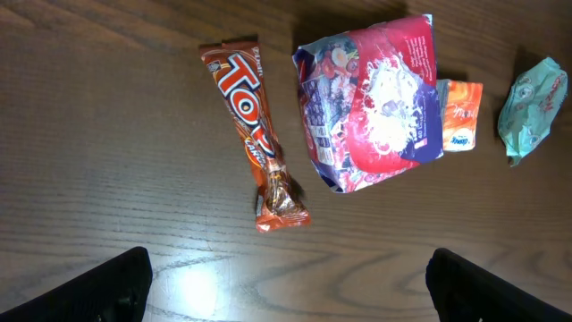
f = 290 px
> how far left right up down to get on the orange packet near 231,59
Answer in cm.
5 centimeters left, then 4 centimeters up
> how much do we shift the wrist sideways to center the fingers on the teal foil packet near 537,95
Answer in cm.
29 centimeters right
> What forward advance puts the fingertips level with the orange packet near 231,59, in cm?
18 centimeters
